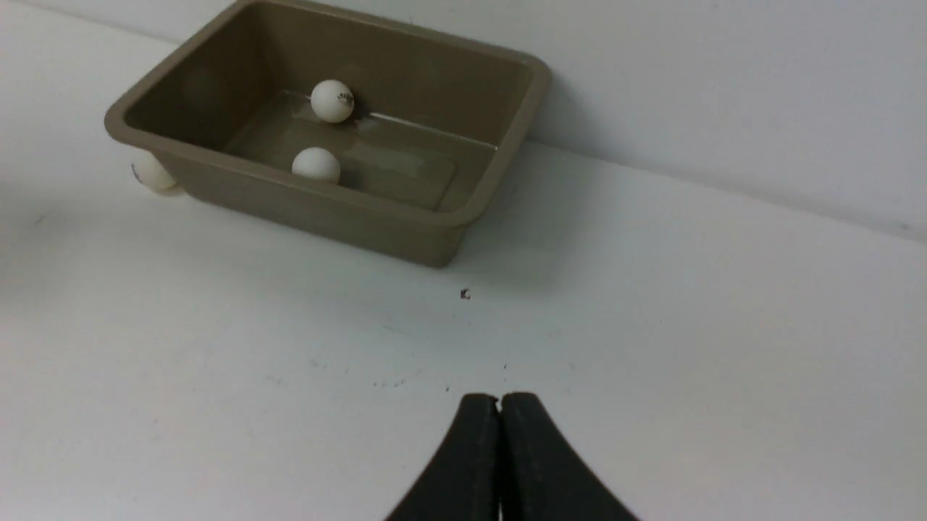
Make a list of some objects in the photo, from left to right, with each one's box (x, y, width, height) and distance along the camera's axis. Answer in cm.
1. brown plastic bin: [105, 0, 445, 266]; 63.7 cm
2. white ball: [131, 151, 46, 41]; 55.8 cm
3. white ball: [291, 148, 49, 36]; 55.2 cm
4. white ball: [310, 80, 44, 43]; 61.7 cm

